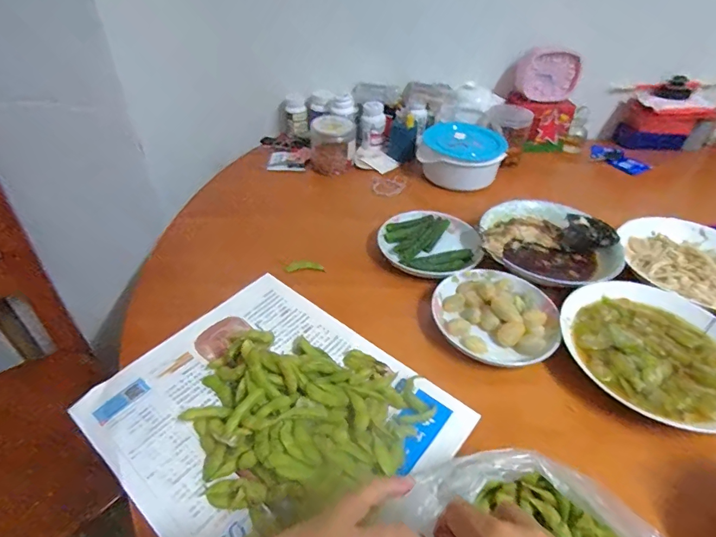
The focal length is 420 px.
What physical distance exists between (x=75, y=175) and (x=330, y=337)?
2.182 ft

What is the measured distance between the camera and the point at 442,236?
0.660 m

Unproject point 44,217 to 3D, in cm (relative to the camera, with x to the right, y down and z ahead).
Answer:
(-63.5, -10.3, 85.0)

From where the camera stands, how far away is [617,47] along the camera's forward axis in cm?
95.7

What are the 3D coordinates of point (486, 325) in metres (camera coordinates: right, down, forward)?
(0.157, 0.070, 0.512)

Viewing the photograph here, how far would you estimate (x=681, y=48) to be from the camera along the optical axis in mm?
928

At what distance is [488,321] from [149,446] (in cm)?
39.5

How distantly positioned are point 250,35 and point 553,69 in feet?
2.019

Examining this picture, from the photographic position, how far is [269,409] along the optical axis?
1.340 feet

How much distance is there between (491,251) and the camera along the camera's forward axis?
577 mm

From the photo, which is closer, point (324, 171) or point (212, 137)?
point (324, 171)

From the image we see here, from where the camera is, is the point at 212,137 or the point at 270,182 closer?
the point at 270,182

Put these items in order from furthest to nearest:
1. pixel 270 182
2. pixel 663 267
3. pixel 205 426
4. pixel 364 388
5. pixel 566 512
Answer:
1. pixel 270 182
2. pixel 663 267
3. pixel 364 388
4. pixel 205 426
5. pixel 566 512

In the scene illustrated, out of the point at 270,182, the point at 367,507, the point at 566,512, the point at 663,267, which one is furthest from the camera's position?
the point at 270,182

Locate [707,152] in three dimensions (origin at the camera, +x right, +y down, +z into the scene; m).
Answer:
(0.828, -0.276, 0.994)

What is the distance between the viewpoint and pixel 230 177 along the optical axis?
82.0 cm

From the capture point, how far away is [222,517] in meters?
0.364

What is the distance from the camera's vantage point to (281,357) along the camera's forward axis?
1.479 ft

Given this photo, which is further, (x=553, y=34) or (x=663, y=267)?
(x=553, y=34)

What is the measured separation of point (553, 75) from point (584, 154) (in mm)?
191

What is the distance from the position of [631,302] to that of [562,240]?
0.131 m

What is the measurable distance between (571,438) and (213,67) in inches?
33.67

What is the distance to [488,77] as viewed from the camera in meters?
1.072
